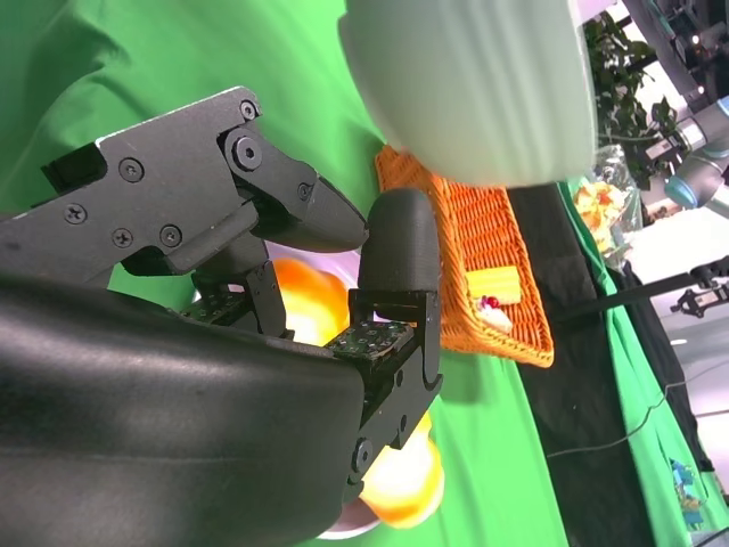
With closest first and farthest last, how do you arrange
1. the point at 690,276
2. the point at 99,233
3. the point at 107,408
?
the point at 107,408 < the point at 99,233 < the point at 690,276

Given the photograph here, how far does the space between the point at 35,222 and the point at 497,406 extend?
0.48 meters

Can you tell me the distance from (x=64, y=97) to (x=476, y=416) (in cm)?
41.4

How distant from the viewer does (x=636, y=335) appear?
0.92 meters

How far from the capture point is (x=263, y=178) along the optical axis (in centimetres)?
11.3

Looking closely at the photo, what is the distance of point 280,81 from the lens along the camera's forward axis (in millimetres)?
398

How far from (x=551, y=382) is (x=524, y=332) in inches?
16.07

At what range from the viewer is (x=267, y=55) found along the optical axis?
1.309 ft

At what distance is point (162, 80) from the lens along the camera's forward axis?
277 mm

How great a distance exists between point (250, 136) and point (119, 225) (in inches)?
1.54

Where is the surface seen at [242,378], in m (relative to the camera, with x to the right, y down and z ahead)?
(-0.022, 0.019, 0.077)

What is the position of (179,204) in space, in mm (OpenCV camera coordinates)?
(-40, -14, 94)

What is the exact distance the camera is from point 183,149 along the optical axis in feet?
0.31

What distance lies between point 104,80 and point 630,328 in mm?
954

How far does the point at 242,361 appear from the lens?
0.08 metres

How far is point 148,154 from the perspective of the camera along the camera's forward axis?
88 mm

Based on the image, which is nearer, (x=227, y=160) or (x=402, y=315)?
(x=227, y=160)

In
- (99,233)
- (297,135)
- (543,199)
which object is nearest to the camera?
(99,233)

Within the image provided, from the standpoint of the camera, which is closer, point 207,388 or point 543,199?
point 207,388

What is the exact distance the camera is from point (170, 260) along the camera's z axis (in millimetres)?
94

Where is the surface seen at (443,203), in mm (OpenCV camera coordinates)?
(60, -55, 355)

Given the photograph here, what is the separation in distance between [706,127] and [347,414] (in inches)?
46.11
